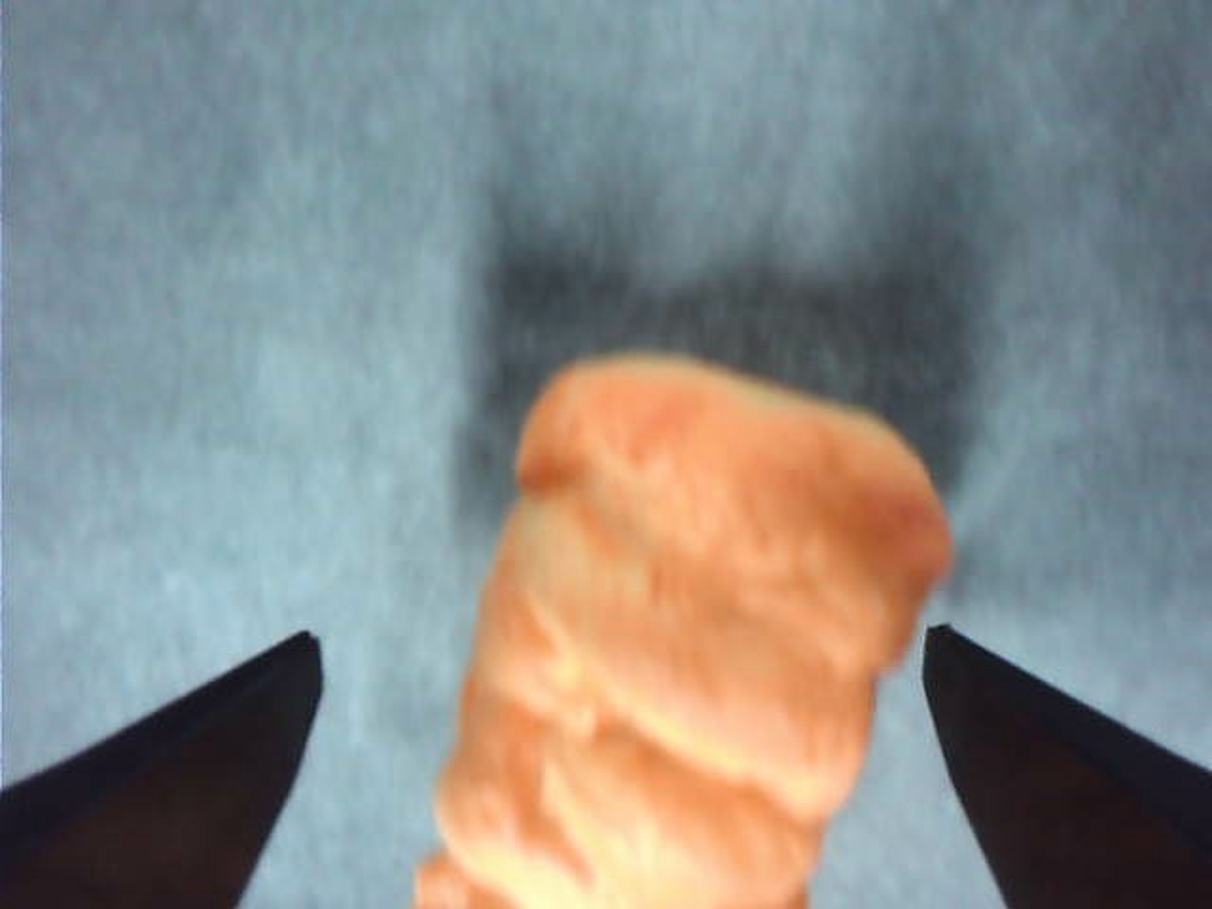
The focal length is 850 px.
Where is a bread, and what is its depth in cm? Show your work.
Position in the image: (726, 544)
Endpoints: (481, 615), (872, 713)
Apparent size = √((872 − 481)² + (713 − 615)²) = 403 px
Physical size ≈ 5.3 cm
Depth = focal length × physical size ÷ apparent size = 850 × 5.3 ÷ 403 = 11.2 cm
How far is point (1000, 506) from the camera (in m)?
0.129
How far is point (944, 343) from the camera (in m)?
0.125
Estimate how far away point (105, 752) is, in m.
0.088
